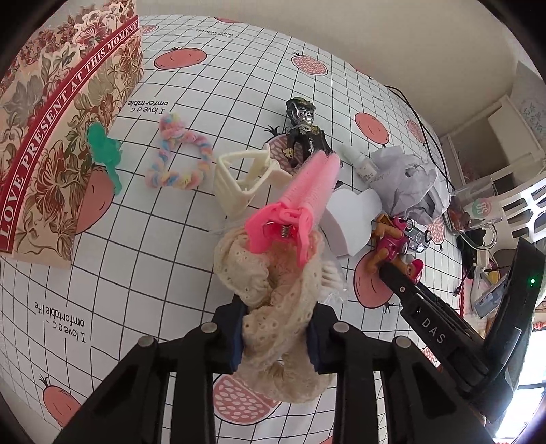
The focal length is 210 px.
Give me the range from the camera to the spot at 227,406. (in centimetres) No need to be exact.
12cm.

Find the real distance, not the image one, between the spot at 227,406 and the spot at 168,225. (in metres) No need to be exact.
0.15m.

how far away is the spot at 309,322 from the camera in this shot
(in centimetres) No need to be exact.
9cm.

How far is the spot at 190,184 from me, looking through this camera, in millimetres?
129mm.

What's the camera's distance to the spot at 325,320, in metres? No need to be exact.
0.09m.

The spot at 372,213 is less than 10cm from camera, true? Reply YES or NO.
NO.

